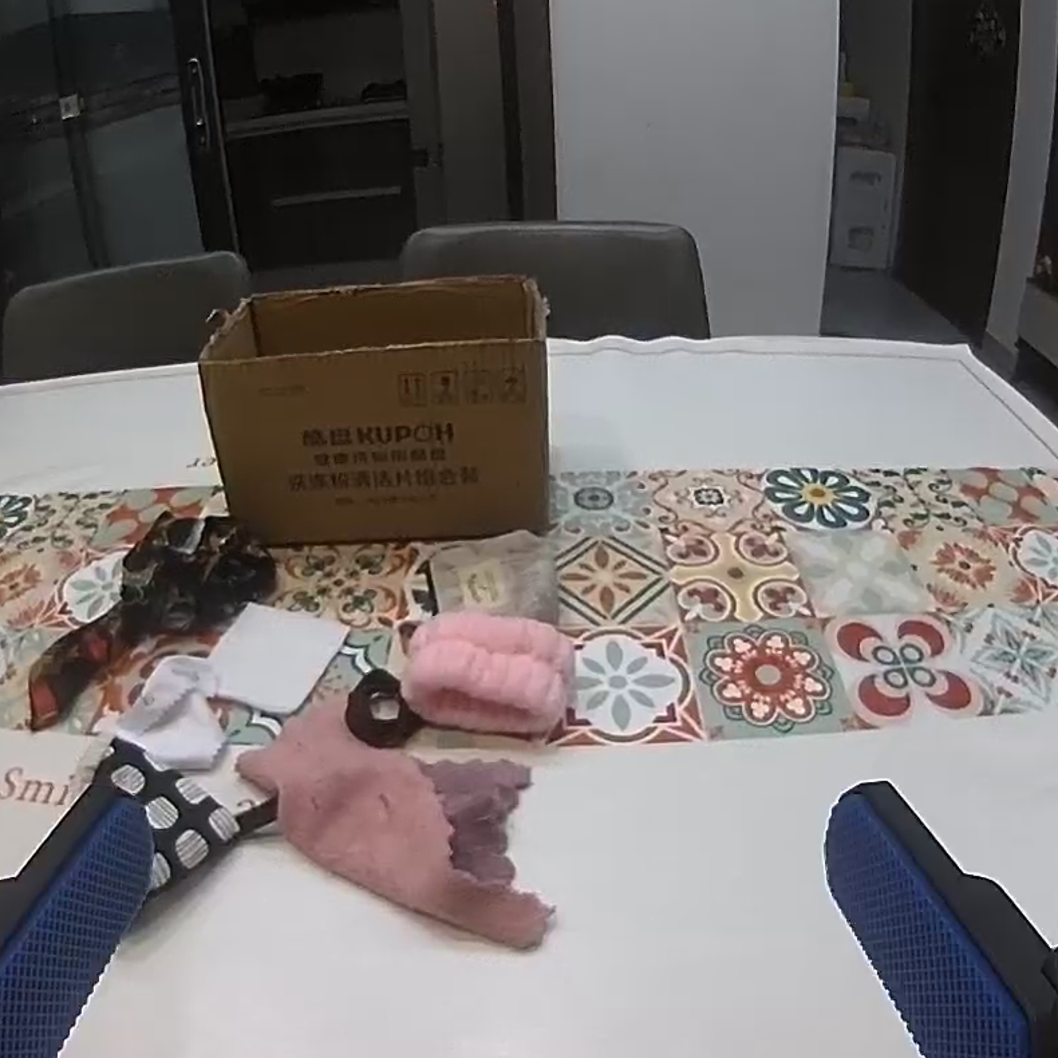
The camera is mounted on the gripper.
What's the minimum gripper opening that fits around the cardboard box @ (359, 409) in m? No need to be exact. Answer in JSON. Answer: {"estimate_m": 0.23}
Tell which is farther away: the pink cloth @ (397, 826) or the tiled runner @ (731, 601). Answer in JSON. Answer: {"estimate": "tiled runner"}
At what distance from the camera does the cardboard box @ (359, 409) appear in m? No need to be exact. Answer in JSON. Answer: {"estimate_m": 0.53}
What's the spatial distance between the tiled runner @ (731, 601) and the pink cloth @ (397, 826) in m? No need to be exact. Answer in JSON. Answer: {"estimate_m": 0.27}
